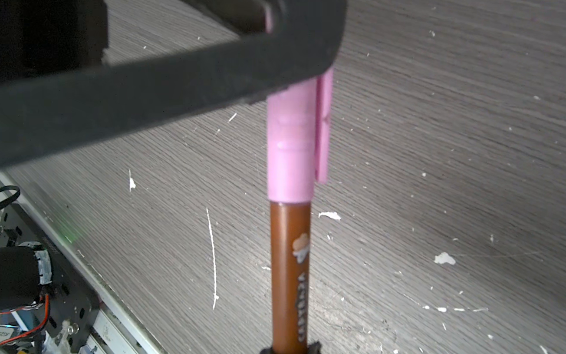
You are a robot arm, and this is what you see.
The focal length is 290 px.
How much distance separates the camera from the point at (501, 92)? Use m.

0.168 m

is the point at (484, 85) closer than 0.08 m to the camera
(yes/no)

no

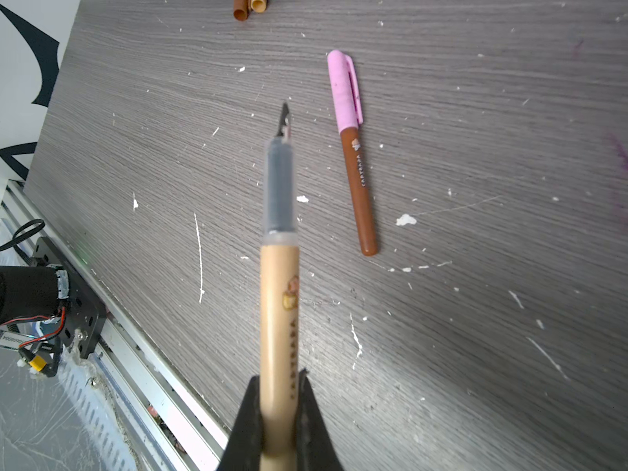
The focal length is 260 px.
How much distance separates the camera from the point at (417, 196)? Use m.

0.172 m

is the point at (123, 290) closer than 0.48 m to the camera
(yes/no)

yes

